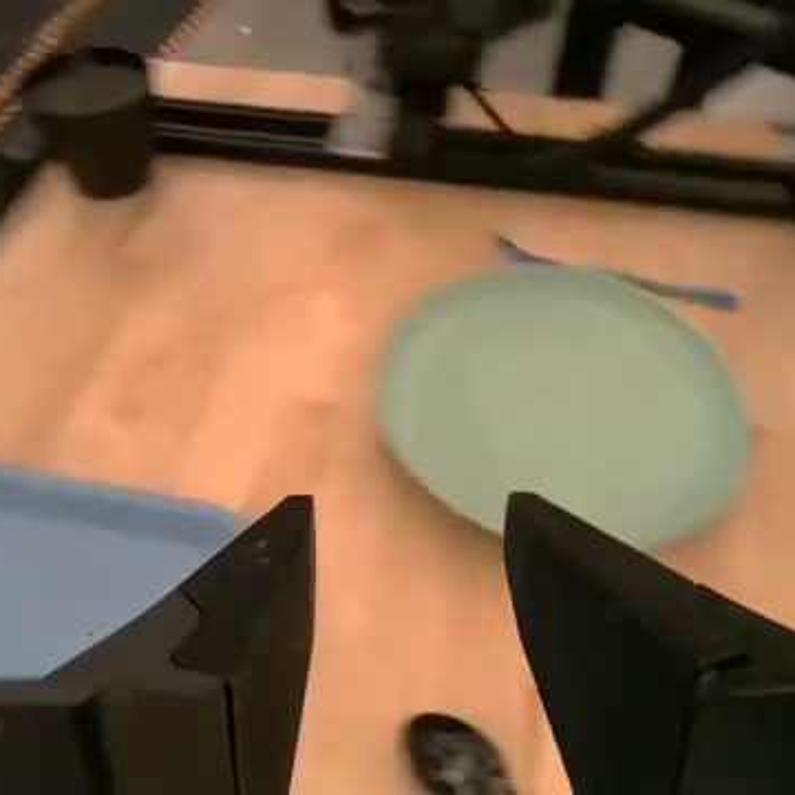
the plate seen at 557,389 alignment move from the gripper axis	14.1 centimetres to the right and 11.1 centimetres down
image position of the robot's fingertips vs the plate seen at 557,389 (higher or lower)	lower
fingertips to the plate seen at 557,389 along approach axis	39.5 centimetres
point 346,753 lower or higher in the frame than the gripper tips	lower
